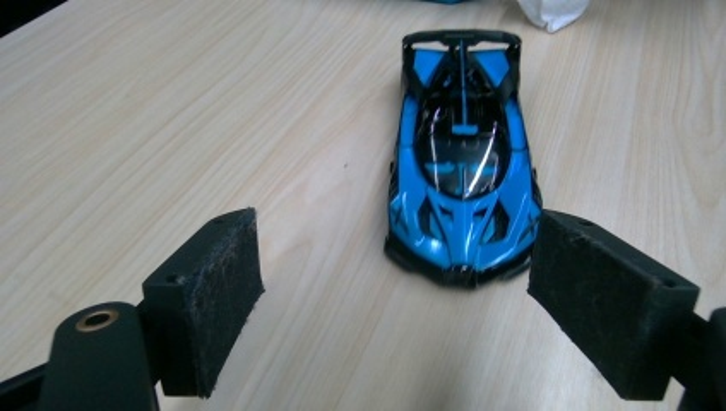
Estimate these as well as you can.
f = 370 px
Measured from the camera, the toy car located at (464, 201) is 16.5 cm away.
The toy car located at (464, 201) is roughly 6.3 cm across.
